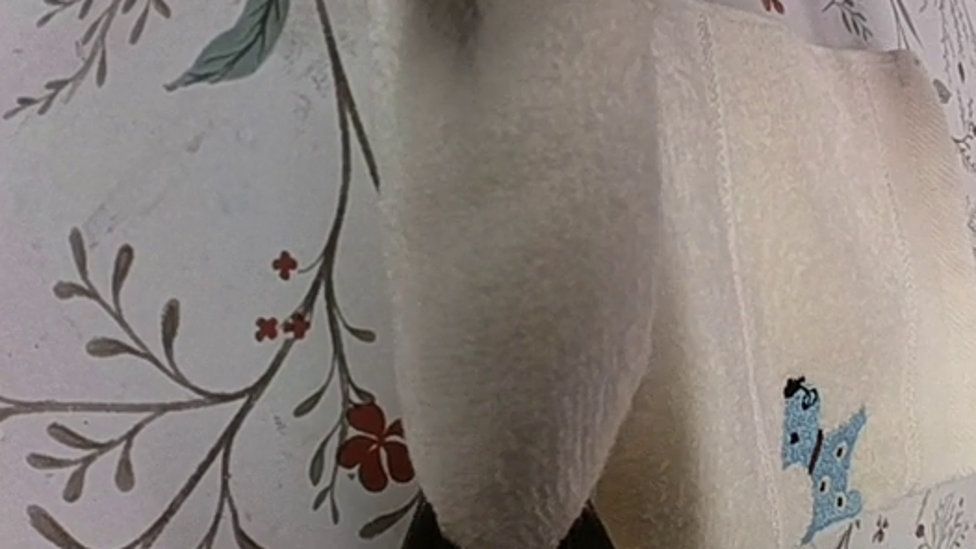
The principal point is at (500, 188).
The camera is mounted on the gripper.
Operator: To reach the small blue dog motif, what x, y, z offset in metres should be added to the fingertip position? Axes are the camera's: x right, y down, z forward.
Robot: (0.078, 0.014, 0.038)
